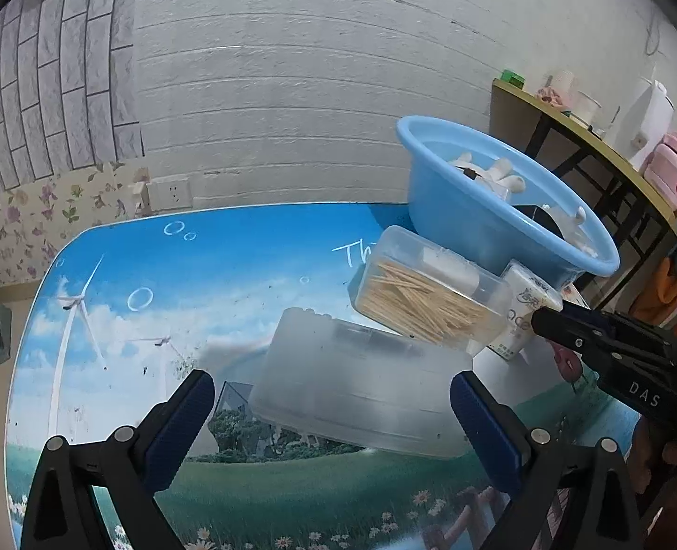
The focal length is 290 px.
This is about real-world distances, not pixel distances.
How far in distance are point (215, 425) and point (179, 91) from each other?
24.61 inches

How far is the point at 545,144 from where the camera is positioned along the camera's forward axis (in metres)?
0.716

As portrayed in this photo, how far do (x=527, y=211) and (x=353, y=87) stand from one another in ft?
1.846

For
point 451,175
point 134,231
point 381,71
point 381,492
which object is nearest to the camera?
point 381,492

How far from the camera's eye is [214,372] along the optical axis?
146 mm

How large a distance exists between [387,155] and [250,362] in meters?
0.699

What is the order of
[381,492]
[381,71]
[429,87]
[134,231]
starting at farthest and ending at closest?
[429,87]
[381,71]
[134,231]
[381,492]

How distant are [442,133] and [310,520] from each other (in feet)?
1.215

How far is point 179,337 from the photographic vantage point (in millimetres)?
156

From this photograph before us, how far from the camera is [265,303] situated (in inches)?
7.31

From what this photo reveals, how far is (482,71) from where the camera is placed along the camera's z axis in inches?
21.95

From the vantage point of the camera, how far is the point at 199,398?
86 mm

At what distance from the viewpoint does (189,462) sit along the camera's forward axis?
107 mm

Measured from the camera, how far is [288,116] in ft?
1.878

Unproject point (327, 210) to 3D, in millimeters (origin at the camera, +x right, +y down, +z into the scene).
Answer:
(-10, -62, 274)

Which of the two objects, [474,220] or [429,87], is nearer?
[474,220]

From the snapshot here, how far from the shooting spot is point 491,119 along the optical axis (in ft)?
2.236

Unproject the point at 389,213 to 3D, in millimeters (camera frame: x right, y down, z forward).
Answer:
(53, -63, 289)

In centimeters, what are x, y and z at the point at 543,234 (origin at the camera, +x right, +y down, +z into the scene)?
(12.0, -2.5, 13.7)

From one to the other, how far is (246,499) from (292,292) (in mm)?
134

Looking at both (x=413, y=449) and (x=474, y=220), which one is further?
(x=474, y=220)

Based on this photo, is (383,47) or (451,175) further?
(383,47)

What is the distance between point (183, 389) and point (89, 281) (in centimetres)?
17.2
